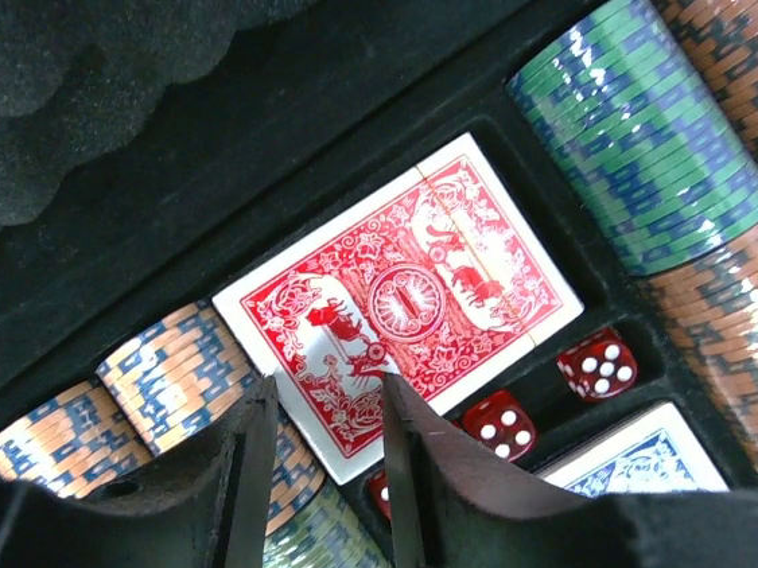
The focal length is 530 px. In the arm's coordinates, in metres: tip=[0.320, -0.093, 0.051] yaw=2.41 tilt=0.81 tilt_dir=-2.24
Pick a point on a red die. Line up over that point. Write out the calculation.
Red die: pixel (496, 423)
Where the gripper would land: (327, 394)
Gap right in the image ~ 0.051 m
Gap up in the image ~ -0.012 m
Image right, in the arm's axes = (cos(yaw), sin(yaw)) = (cos(2.41), sin(2.41)) = (-0.744, 0.668)
Image up, in the arm's axes = (-sin(yaw), cos(yaw)) = (-0.668, -0.744)
Move = gap right * image right + gap up * image up = 0.051 * (-0.744, 0.668) + (-0.012) * (-0.668, -0.744) = (-0.030, 0.043) m
New position = tip + move = (0.320, -0.093) + (-0.030, 0.043) = (0.290, -0.050) m
Distance to move = sqrt((-0.030)**2 + 0.043**2) = 0.052 m
Already lined up (within 0.02 m)? 0.052 >= 0.02, so no
